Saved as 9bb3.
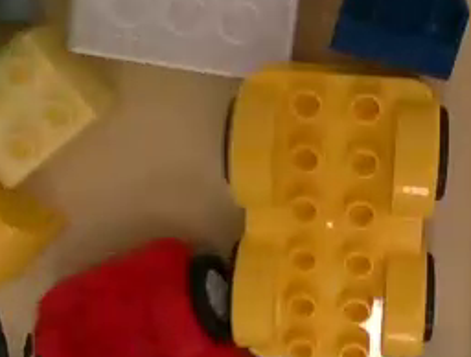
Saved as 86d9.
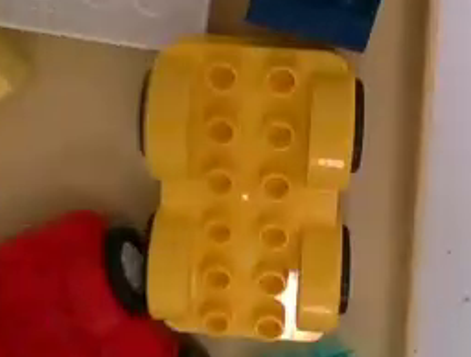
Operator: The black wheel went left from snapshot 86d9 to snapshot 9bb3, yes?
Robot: No
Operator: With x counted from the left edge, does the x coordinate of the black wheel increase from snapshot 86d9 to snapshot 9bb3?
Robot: Yes
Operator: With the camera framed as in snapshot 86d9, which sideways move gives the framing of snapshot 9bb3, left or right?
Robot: Left
